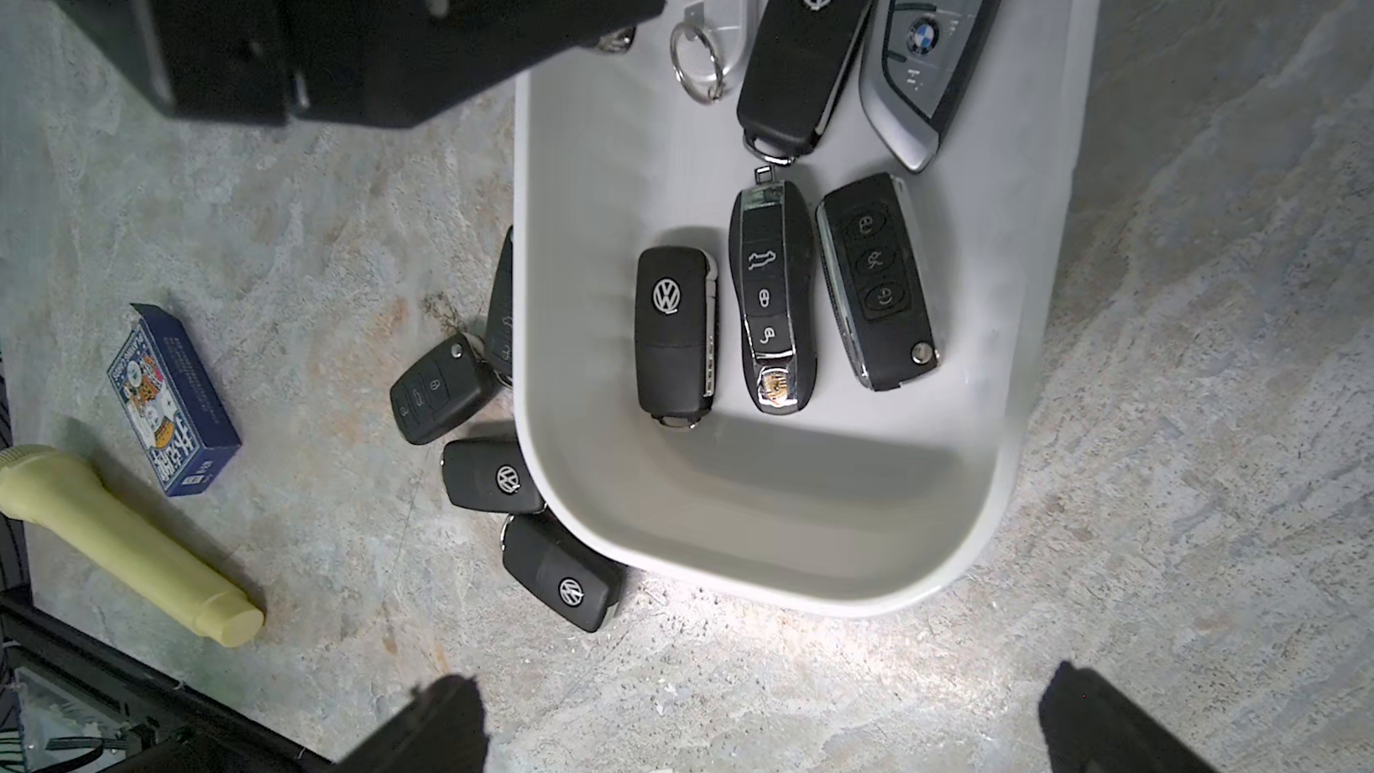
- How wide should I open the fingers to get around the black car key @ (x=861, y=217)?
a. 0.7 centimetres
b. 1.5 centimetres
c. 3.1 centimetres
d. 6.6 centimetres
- c
